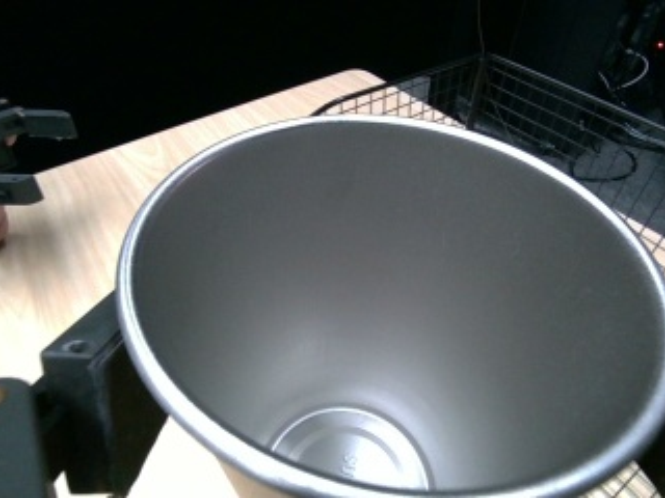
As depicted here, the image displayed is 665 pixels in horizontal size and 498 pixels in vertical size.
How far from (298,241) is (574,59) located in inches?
69.01

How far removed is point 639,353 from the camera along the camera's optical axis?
67mm

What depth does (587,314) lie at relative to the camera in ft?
0.267

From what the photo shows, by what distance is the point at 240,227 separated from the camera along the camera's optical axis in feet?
0.313

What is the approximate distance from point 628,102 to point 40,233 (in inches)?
80.52

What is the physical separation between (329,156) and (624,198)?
1.750 metres

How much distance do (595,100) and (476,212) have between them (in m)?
0.258

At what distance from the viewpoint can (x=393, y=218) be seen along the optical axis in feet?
0.362

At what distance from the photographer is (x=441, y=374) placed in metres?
0.120

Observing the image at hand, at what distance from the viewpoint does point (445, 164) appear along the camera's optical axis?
0.325 ft

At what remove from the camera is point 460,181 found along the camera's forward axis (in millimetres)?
99

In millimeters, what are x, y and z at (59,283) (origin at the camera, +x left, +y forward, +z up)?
(250, 409, -31)

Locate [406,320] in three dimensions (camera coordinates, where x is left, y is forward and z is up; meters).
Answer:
(-0.020, 0.124, -0.020)

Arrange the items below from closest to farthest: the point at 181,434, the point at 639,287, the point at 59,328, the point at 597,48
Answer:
the point at 639,287
the point at 181,434
the point at 59,328
the point at 597,48

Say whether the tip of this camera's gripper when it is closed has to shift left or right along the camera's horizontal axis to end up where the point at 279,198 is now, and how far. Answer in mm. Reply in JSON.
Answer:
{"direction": "left", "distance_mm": 20}

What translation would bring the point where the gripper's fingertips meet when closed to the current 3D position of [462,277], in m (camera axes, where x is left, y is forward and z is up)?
(-0.023, -0.005, 0.000)

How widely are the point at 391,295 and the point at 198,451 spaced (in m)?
0.241

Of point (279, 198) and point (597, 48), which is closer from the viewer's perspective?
point (279, 198)

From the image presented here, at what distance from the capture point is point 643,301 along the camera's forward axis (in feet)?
0.230

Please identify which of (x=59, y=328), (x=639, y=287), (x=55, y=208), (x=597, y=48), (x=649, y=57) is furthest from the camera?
(x=649, y=57)

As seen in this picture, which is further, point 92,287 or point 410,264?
point 92,287

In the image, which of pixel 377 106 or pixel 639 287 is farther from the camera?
pixel 377 106

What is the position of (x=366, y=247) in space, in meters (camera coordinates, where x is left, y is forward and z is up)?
(-0.009, 0.116, 0.000)

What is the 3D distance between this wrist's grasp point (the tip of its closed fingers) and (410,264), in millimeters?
12

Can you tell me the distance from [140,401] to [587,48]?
1.784m

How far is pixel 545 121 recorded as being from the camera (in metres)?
1.585

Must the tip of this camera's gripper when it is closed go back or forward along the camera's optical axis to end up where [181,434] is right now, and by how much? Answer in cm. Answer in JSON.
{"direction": "forward", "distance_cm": 19.6}
